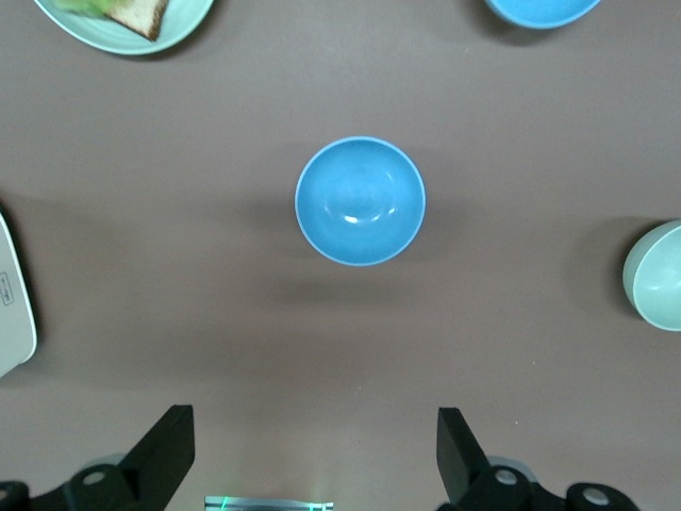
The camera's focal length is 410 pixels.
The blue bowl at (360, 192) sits 32.7 cm from the gripper's fingertips.
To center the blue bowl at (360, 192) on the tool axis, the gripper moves 2.8 cm to the right and 11.1 cm up.
